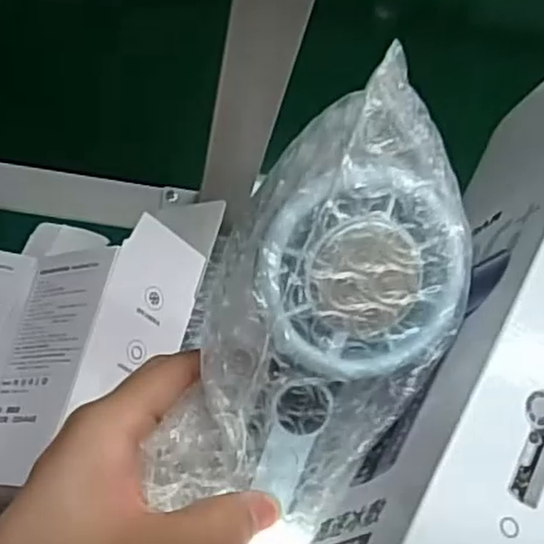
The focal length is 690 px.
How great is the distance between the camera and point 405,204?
188 mm

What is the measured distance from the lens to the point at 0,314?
44.1cm

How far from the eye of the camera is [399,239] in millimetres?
190

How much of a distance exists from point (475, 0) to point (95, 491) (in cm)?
86.1

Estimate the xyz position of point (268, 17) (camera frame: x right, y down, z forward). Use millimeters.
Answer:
(-4, -114, 353)

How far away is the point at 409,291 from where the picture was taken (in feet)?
0.635

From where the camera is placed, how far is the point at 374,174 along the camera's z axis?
0.183 meters

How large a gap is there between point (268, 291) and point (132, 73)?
762 mm

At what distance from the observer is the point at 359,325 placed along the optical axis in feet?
0.630

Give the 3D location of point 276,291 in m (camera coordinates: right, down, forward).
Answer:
(0.001, 0.006, 0.189)

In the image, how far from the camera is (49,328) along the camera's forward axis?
424 millimetres

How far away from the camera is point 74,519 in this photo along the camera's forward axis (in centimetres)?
18.2

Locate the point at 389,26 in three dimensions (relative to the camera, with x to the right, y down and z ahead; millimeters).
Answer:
(143, -300, 981)

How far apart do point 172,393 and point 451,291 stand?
8.7cm

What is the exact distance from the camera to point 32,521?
0.184m
